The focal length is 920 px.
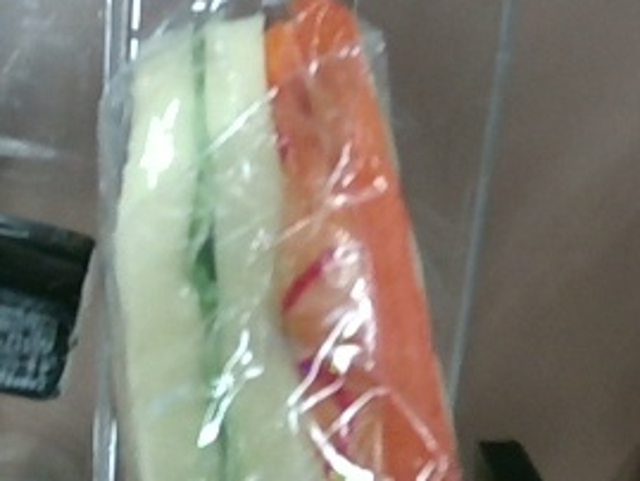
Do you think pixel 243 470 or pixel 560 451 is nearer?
pixel 243 470

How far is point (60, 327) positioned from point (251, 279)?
0.239 ft

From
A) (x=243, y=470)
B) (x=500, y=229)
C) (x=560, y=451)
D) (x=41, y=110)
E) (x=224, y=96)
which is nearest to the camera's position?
(x=243, y=470)

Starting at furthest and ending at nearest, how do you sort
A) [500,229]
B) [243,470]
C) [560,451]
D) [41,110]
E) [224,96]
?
[560,451]
[500,229]
[41,110]
[224,96]
[243,470]

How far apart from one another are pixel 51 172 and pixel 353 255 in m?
0.206

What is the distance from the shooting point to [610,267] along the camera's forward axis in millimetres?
367

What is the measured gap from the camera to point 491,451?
0.446 feet

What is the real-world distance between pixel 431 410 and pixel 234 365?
0.101ft

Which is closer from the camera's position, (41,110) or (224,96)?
(224,96)

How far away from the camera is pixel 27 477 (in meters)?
0.363

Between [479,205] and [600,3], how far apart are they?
0.282ft

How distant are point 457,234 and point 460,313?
3.1 cm

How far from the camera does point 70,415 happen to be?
0.356 meters

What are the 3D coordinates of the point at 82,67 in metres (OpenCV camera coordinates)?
(-0.083, -0.060, 0.313)

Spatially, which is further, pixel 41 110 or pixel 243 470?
pixel 41 110

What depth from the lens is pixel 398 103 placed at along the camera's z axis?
0.333m

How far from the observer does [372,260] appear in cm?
14.7

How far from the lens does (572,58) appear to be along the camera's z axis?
334mm

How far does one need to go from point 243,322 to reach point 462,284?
22.7 centimetres

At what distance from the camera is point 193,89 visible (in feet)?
0.525

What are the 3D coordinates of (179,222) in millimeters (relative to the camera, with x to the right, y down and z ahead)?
(-23, -3, 151)

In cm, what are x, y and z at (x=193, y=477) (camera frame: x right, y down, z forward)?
(-1.8, 3.4, 13.6)

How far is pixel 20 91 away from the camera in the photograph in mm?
313
